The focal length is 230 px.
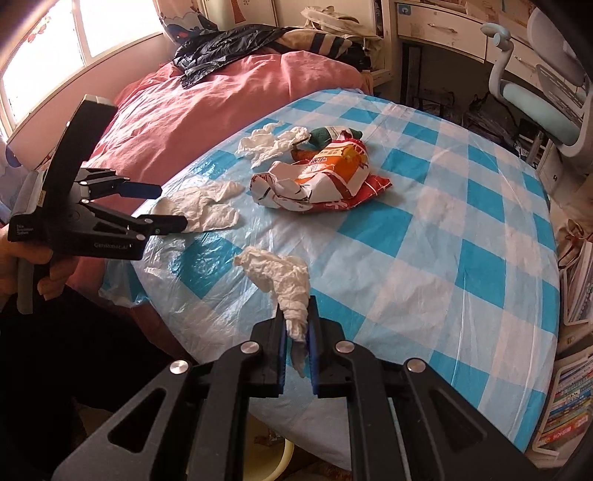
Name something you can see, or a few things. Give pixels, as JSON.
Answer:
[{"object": "torn tissue wad", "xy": [285, 278]}]

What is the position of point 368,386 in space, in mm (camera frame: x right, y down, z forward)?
(21, 41, 56)

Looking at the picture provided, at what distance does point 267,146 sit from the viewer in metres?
0.268

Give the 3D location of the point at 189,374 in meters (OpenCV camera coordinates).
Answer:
(-0.035, 0.041, 0.060)

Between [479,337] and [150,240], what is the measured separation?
31.3 cm

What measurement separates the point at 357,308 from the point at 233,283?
0.095 meters

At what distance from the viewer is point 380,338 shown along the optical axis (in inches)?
5.29

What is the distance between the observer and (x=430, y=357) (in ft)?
0.394

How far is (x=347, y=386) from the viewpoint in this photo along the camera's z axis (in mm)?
63

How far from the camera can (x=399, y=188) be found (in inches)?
8.56

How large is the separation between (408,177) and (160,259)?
275 mm

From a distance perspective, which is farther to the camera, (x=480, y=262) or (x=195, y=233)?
(x=195, y=233)

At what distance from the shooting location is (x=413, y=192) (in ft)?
0.697

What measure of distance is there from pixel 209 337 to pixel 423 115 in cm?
46.5

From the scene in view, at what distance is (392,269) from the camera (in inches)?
6.49

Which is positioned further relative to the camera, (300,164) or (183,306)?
(300,164)

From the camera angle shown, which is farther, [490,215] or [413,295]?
[490,215]

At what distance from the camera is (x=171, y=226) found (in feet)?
0.610
